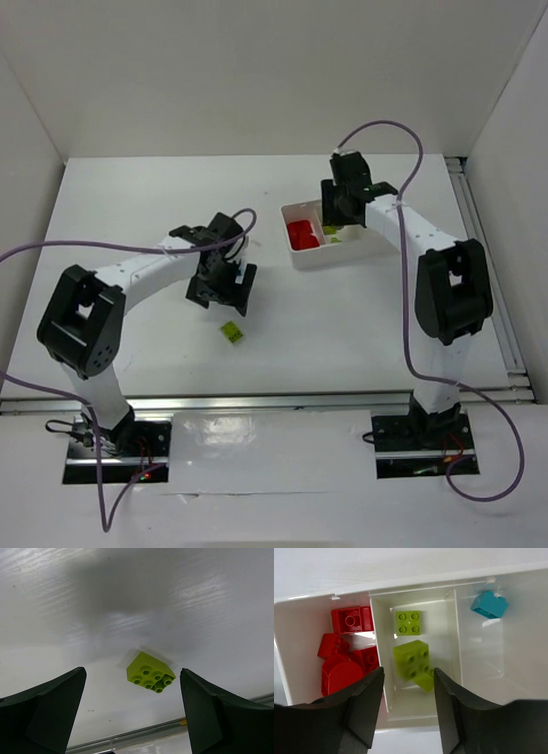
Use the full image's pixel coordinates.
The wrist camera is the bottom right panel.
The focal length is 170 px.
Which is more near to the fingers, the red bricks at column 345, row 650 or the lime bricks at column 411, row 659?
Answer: Pretty sure it's the lime bricks.
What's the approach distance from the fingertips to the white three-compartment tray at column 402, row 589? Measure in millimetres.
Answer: Estimated 59 millimeters.
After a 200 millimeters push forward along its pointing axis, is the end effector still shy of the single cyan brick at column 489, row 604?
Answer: Nope.
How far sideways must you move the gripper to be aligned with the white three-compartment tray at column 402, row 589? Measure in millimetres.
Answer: About 5 millimeters to the left, I think.
